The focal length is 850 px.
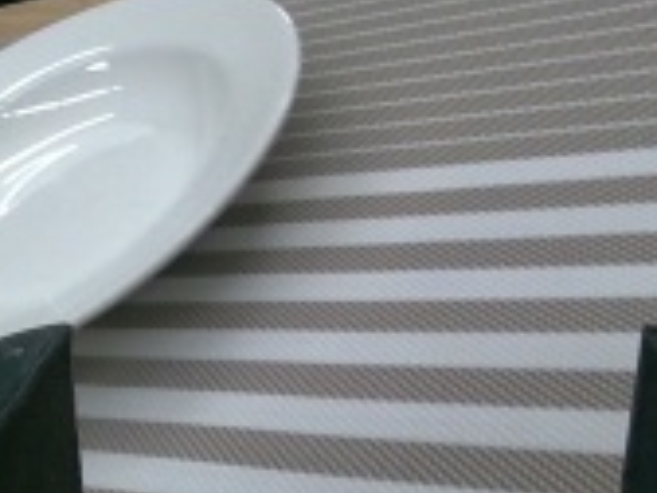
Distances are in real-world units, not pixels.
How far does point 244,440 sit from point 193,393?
0.088 feet

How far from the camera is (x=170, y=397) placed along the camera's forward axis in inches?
9.51

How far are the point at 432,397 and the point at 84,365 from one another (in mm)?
118

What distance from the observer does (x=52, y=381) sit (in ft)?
0.294

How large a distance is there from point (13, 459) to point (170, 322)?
0.189m

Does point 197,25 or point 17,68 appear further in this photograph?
point 17,68

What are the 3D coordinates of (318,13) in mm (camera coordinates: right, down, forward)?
(-5, -101, 382)

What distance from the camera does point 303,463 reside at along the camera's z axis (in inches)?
8.21

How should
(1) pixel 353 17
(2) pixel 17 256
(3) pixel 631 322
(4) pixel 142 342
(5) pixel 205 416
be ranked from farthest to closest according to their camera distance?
1. (1) pixel 353 17
2. (2) pixel 17 256
3. (4) pixel 142 342
4. (5) pixel 205 416
5. (3) pixel 631 322

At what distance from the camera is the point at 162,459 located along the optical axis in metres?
0.225

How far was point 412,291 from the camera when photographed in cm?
23.9

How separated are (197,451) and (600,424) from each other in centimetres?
10.3

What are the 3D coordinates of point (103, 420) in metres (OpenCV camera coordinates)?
(-0.066, 0.051, 0.244)

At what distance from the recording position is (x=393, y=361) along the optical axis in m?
0.223

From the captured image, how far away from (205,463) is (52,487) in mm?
135

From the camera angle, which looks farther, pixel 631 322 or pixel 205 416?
pixel 205 416

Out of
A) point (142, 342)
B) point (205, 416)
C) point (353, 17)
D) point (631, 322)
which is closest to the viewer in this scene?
point (631, 322)

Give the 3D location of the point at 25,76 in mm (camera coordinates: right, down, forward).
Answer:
(-132, -73, 370)

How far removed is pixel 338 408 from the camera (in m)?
0.217

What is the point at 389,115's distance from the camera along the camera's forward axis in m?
0.306

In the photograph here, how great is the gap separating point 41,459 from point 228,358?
160 millimetres

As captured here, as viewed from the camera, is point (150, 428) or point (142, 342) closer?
point (150, 428)

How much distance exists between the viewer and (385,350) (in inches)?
8.93
